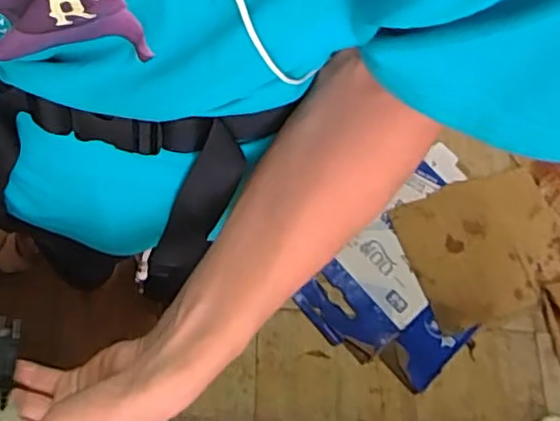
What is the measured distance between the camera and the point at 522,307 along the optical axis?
1.540m

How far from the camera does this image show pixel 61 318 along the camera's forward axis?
1.238 meters

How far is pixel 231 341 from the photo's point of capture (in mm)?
383

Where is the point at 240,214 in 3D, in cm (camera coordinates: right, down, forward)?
(-2.6, 0.1, 39.6)

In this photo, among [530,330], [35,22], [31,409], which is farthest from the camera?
[530,330]

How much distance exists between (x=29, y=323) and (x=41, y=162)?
2.923ft

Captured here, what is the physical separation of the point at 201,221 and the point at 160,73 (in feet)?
0.587

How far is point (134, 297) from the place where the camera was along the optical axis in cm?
130.7

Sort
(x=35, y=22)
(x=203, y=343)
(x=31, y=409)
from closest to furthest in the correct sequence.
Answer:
(x=35, y=22) → (x=203, y=343) → (x=31, y=409)

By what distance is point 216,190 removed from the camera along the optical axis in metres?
0.418

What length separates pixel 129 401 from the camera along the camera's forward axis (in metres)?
0.380

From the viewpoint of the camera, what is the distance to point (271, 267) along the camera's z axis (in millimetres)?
377

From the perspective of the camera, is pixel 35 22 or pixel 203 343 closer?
pixel 35 22

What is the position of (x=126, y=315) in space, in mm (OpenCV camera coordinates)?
(-318, 213, 1291)

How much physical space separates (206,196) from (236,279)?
0.067 meters

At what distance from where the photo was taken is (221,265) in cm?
39.2

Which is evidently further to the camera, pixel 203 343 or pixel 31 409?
pixel 31 409

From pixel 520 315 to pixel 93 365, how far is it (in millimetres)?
1272

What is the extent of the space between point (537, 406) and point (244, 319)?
1250mm

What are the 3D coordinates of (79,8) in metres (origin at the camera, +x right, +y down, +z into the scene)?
(-0.081, -0.082, 0.235)

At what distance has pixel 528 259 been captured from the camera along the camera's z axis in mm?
1561

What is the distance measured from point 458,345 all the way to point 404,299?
13.1cm

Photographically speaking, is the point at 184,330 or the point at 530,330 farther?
the point at 530,330
